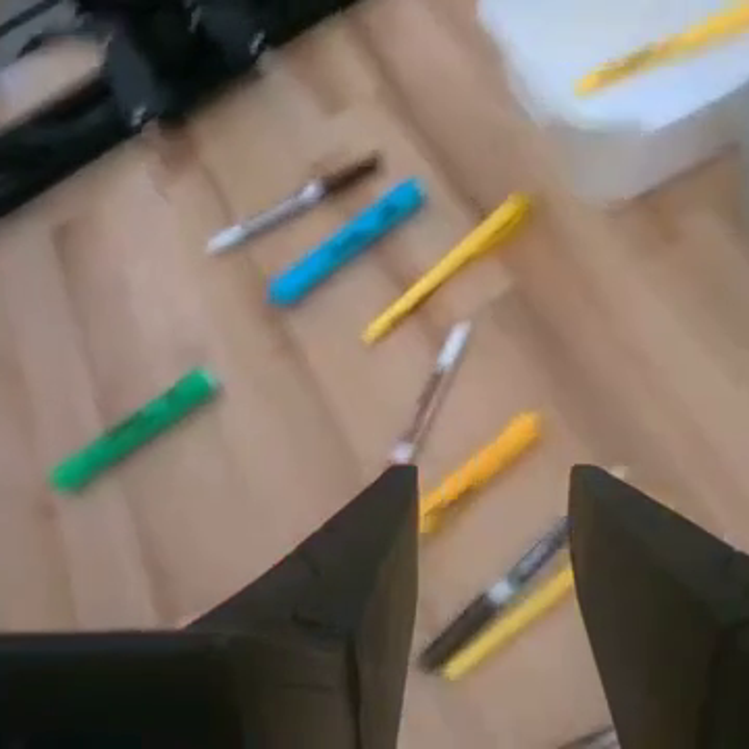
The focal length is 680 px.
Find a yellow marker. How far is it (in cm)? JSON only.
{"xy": [498, 225], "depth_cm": 41.4}
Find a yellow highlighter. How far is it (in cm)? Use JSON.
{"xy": [521, 429], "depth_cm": 35.3}
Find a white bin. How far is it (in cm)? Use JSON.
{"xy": [633, 134], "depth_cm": 35.1}
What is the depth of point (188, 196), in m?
0.504
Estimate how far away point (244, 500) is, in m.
0.391
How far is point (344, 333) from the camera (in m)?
0.420
